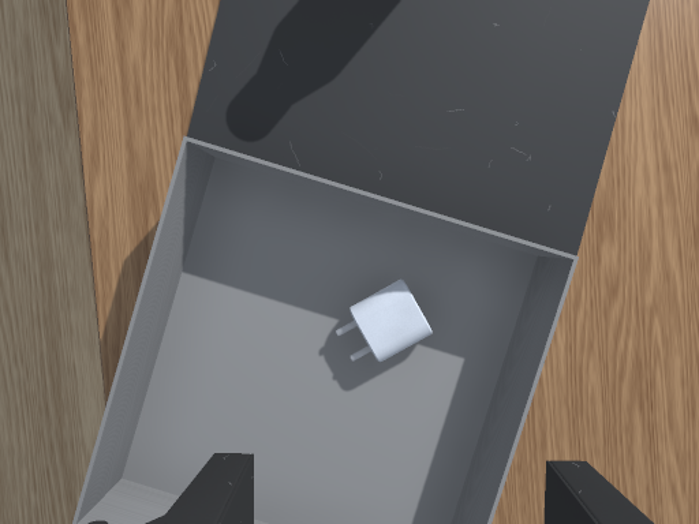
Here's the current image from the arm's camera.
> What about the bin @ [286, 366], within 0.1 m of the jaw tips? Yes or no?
no
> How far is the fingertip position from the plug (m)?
0.200
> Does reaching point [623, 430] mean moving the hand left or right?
right
